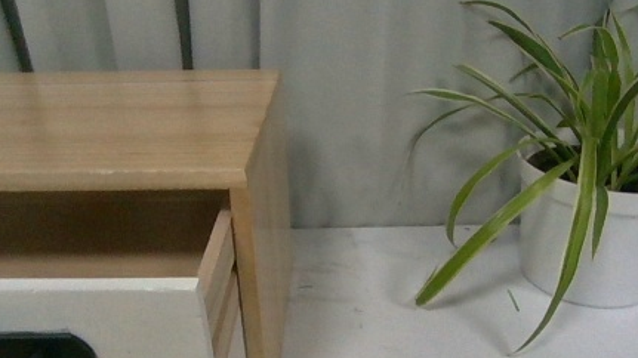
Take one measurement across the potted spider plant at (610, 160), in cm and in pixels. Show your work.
True size ≈ 28.7 cm
Opposite edges: (610, 305), (611, 13)
Apparent size = √((611 - 610)² + (305 - 13)²) = 292 px
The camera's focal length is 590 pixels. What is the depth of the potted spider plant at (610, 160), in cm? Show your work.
Depth = focal length · true size / apparent size = 590 · 28.7 / 292 = 58.0 cm
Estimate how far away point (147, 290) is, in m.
0.254
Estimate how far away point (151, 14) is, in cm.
55.9
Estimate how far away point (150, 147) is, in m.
0.361
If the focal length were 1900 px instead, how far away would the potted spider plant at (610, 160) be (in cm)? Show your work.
Depth = focal length · true size / apparent size = 1900 · 28.7 / 292 = 186.7 cm
